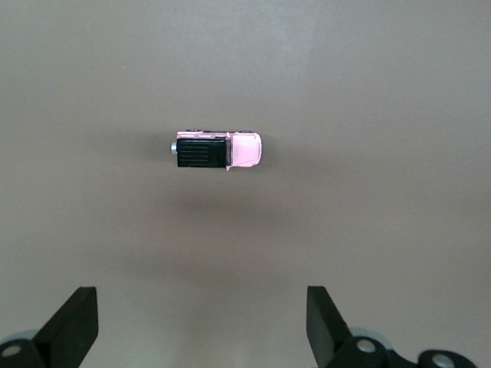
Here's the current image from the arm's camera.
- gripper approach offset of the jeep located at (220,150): 35.0cm
